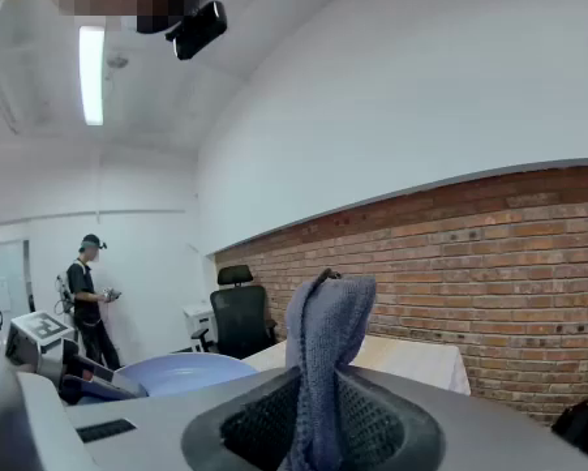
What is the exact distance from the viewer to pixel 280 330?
1.771 metres

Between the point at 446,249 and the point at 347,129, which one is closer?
the point at 446,249

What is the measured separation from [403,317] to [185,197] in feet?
11.637

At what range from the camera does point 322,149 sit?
1.194m

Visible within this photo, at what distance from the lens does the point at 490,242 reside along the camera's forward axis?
2.036ft

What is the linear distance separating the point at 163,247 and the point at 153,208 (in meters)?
0.650

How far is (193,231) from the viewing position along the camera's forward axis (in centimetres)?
319.5

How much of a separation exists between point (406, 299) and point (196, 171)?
3782mm

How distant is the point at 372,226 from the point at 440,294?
522 mm

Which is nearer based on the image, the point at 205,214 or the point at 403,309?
the point at 403,309

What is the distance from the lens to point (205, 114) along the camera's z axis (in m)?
2.605

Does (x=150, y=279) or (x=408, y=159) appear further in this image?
(x=150, y=279)

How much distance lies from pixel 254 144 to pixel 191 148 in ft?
7.177

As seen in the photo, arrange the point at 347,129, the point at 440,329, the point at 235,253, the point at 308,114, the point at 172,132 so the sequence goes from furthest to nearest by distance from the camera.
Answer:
the point at 172,132 → the point at 235,253 → the point at 308,114 → the point at 347,129 → the point at 440,329

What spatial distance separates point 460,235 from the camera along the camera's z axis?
2.381 feet

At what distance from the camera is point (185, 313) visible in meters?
2.286

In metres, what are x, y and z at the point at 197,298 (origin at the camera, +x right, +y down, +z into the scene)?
(-1.595, 0.978, 2.979)

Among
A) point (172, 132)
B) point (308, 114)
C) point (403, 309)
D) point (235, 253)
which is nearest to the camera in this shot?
point (403, 309)

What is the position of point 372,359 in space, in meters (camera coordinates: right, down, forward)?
(0.315, 0.501, 0.666)

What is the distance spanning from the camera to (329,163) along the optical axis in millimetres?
1154

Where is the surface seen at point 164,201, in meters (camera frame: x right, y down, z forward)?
(-2.108, -0.600, 3.000)

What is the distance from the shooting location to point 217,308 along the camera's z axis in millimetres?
1824

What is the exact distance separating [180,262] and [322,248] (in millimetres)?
2577
